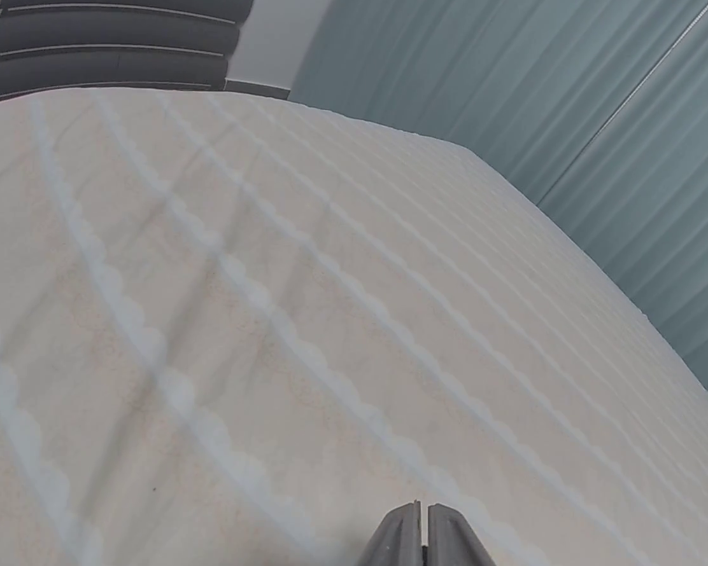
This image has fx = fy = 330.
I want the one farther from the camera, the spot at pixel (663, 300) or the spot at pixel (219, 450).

I'd go with the spot at pixel (663, 300).

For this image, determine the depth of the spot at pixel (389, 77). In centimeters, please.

I'd say 162 centimeters.

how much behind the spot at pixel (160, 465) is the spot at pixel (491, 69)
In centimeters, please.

Approximately 117 centimeters.

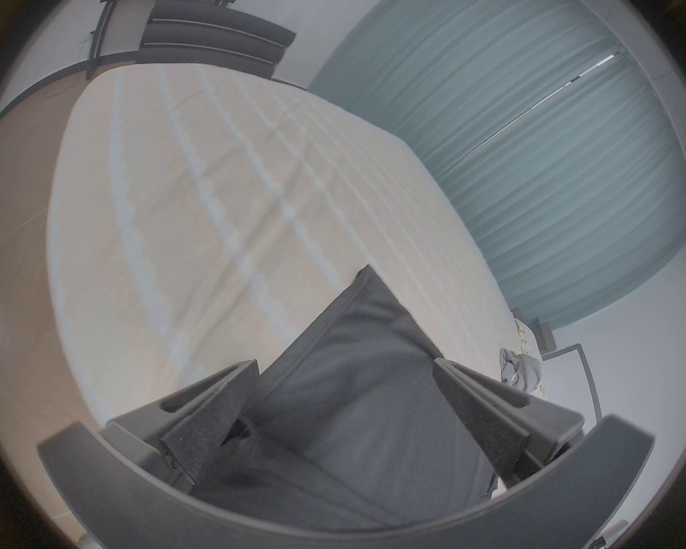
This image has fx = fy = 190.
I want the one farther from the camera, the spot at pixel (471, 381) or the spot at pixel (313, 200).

I'd go with the spot at pixel (313, 200).

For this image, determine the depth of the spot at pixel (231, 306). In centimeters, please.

I'd say 13 centimeters.

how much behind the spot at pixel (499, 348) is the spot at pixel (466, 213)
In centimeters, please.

Approximately 75 centimeters.

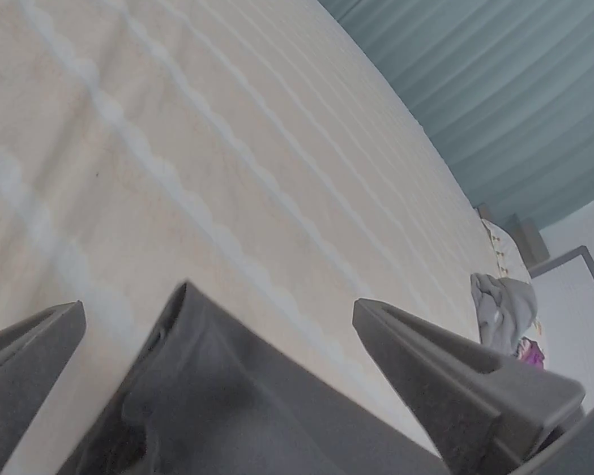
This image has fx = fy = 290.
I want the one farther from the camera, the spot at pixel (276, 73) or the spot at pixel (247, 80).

I'd go with the spot at pixel (276, 73).

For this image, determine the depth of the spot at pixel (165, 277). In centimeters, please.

I'd say 14 centimeters.

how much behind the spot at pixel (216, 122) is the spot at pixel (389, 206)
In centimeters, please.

Approximately 21 centimeters.

